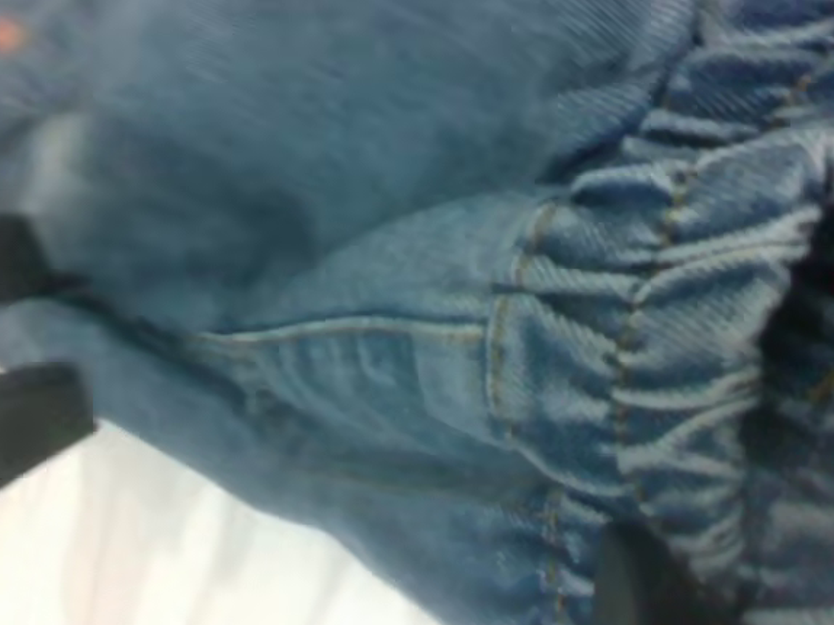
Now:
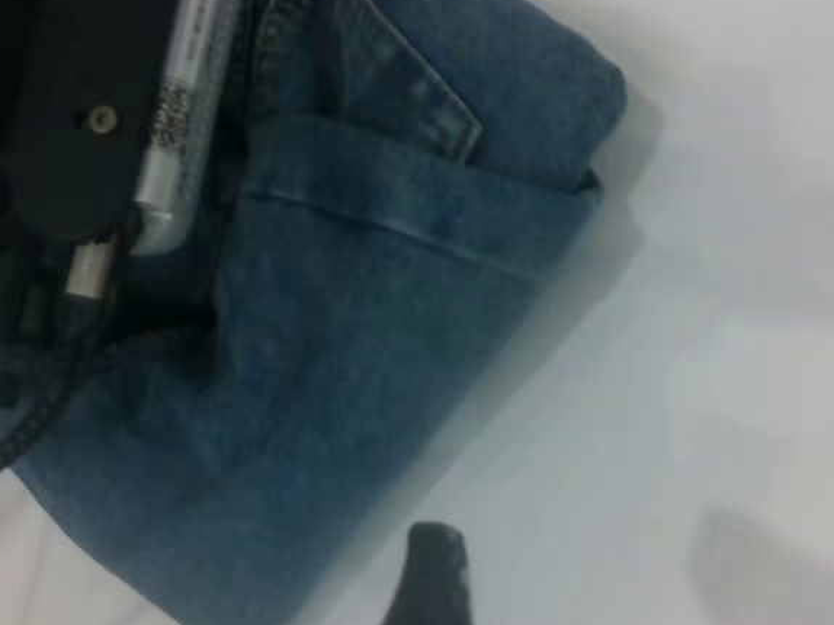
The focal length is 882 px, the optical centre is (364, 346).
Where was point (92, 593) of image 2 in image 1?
out of view
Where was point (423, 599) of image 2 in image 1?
on the gripper
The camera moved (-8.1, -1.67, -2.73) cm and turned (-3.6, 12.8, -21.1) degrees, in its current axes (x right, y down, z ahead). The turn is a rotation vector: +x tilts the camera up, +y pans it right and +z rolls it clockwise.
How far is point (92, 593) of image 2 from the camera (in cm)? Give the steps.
Same point in image 1: out of view, so can't triangulate
Depth ≈ 36.1 cm
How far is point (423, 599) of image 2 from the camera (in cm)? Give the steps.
Same point in image 1: it moves with the camera, so can't triangulate
Depth ≈ 10.1 cm
